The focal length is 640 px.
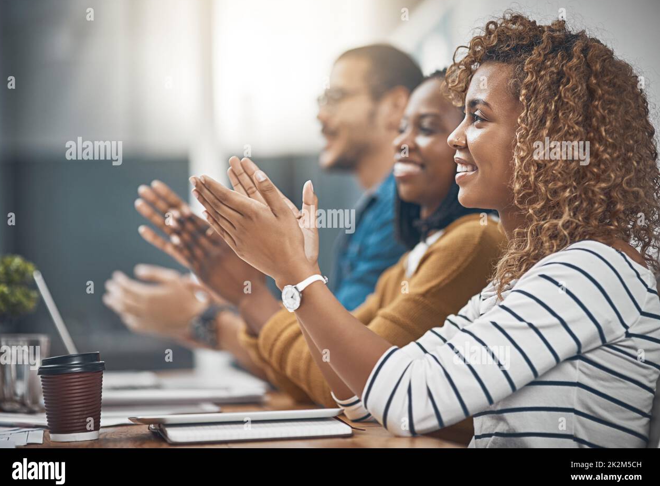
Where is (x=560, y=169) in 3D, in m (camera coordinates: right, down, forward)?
(0.36, -0.12, 1.01)

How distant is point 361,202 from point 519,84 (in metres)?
0.93

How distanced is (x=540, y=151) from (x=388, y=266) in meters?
0.76

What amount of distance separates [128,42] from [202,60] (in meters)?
0.42

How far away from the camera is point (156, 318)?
209 cm

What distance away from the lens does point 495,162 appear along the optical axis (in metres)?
1.08

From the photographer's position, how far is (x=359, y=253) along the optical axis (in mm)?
1841

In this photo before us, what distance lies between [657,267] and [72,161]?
332 centimetres

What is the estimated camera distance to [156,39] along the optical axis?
11.8 ft

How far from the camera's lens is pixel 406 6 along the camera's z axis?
2.14 m

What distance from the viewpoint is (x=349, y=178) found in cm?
287

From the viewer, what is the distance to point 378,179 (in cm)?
202

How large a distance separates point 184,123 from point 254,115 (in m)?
0.58

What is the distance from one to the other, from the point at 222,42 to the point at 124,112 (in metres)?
0.86

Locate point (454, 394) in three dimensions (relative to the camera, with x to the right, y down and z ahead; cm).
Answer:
(17, 21, 88)

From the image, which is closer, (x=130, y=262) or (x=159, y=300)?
(x=159, y=300)

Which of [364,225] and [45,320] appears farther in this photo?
[45,320]

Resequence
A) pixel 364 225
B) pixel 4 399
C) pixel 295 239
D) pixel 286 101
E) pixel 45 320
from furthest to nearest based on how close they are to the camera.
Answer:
pixel 286 101, pixel 45 320, pixel 364 225, pixel 4 399, pixel 295 239

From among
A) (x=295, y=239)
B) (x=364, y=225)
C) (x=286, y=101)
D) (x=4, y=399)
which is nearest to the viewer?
(x=295, y=239)

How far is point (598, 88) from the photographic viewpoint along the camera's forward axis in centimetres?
103

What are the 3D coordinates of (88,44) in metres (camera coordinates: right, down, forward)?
(-1.39, -1.14, 3.69)

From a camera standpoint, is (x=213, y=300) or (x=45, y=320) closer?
(x=213, y=300)

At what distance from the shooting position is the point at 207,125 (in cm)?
384
